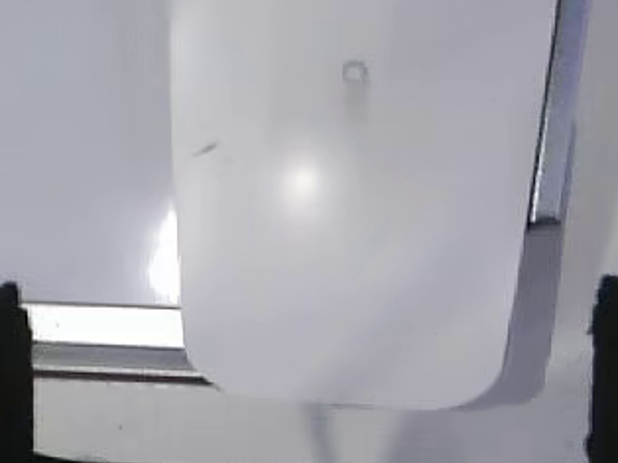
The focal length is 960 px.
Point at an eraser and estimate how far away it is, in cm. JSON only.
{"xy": [370, 60], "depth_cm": 15.9}
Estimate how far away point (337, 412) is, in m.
0.243
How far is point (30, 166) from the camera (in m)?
0.208
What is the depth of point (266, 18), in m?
0.158
